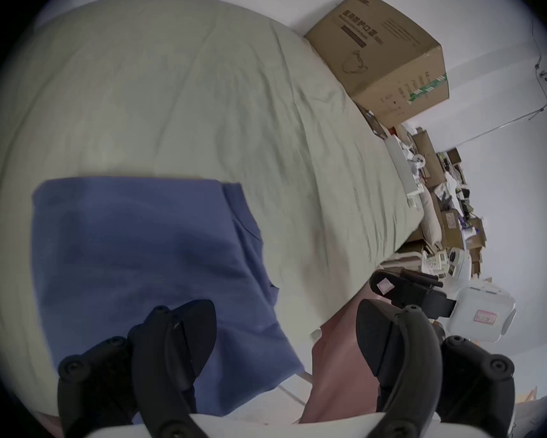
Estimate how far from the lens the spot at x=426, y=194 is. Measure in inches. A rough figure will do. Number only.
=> 36
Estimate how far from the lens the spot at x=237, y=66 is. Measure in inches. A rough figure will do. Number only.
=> 11
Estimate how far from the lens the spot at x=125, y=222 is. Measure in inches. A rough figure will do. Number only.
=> 5
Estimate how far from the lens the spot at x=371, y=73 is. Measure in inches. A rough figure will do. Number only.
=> 20
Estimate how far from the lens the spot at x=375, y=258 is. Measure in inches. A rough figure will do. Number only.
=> 14
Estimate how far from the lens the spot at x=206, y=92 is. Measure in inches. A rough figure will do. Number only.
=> 9
